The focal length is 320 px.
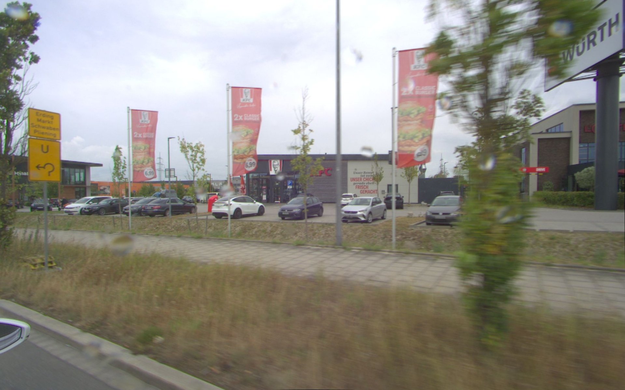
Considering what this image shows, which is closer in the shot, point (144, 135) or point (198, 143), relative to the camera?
point (198, 143)

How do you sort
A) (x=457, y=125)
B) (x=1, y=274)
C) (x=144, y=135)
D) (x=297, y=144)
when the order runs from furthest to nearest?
(x=144, y=135), (x=297, y=144), (x=1, y=274), (x=457, y=125)

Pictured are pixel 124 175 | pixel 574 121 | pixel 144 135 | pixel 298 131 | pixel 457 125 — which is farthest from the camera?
pixel 574 121

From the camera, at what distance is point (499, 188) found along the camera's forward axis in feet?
8.91

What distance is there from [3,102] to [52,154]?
221 centimetres

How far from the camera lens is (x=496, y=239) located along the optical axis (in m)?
2.64

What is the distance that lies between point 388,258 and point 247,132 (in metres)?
9.90

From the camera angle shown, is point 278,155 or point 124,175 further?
point 278,155

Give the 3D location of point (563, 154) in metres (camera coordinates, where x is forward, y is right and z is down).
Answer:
(32.51, 25.54, -4.53)

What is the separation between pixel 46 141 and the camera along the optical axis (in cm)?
703

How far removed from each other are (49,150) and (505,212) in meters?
8.77

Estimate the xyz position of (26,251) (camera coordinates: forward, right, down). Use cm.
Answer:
(833, -746, 126)

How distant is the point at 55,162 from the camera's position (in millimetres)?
7217

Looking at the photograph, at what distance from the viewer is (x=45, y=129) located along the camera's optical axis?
7041mm

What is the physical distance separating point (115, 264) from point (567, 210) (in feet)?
93.0

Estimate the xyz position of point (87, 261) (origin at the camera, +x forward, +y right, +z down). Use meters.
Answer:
(7.29, -5.15, 1.32)

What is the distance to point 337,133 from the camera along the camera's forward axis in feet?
27.2

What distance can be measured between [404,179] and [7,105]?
36529mm

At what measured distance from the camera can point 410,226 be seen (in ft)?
52.4

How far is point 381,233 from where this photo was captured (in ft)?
50.9

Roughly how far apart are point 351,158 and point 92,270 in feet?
117

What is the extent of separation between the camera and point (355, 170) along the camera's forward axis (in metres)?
40.6

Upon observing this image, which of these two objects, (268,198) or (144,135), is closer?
(144,135)
